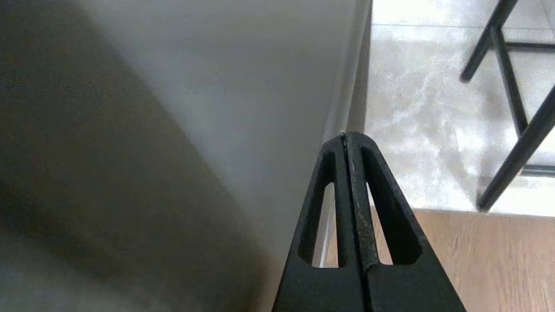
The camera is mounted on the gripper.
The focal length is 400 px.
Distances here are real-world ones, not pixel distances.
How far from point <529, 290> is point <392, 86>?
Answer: I'd say 56 cm.
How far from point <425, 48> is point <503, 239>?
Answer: I'd say 57 cm.
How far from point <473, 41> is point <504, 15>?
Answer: I'd say 29 cm.
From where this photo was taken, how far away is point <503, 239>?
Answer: Estimated at 75 cm.
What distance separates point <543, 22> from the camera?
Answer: Point <543, 22> sits about 110 cm away.
